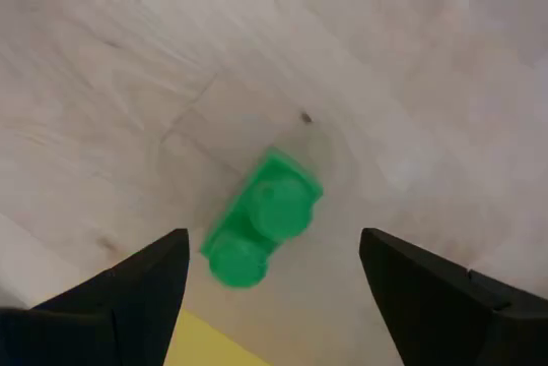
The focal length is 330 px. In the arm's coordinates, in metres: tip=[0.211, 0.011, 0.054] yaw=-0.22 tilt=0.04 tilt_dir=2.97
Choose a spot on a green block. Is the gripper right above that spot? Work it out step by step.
Green block: pixel (267, 217)
Spot straight below the gripper: (271, 197)
Offset right in the image ≈ -0.001 m
Offset up in the image ≈ -0.008 m
Image right, in the arm's axes = (cos(yaw), sin(yaw)) = (cos(-0.22), sin(-0.22)) = (0.976, -0.218)
Image up, in the arm's axes = (-sin(yaw), cos(yaw)) = (0.218, 0.976)
Move = offset right * image right + offset up * image up = -0.001 * (0.976, -0.218) + (-0.008) * (0.218, 0.976) = (-0.003, -0.008) m
Target = tip + move = (0.211, 0.011) + (-0.003, -0.008) = (0.208, 0.003) m
Distance to move = sqrt((-0.003)^2 + (-0.008)^2) = 0.009 m
Lined up (within 0.02 m)? 0.009 < 0.02, so yes
